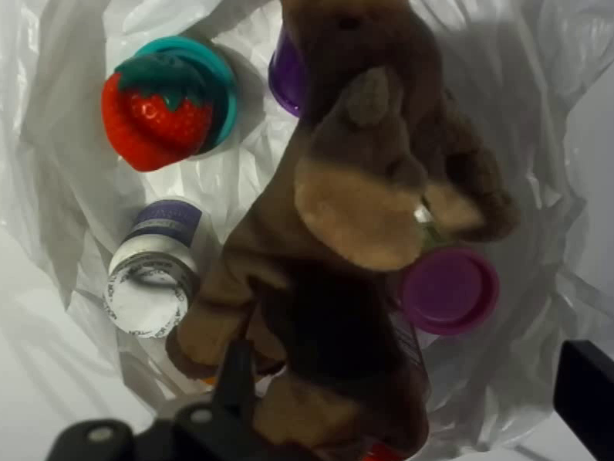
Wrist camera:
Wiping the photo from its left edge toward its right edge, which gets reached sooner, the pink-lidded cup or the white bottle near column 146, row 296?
the white bottle
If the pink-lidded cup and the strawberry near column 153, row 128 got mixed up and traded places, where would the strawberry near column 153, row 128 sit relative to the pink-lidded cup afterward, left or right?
right
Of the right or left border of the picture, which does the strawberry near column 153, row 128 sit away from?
right
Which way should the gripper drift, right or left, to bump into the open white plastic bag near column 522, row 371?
right
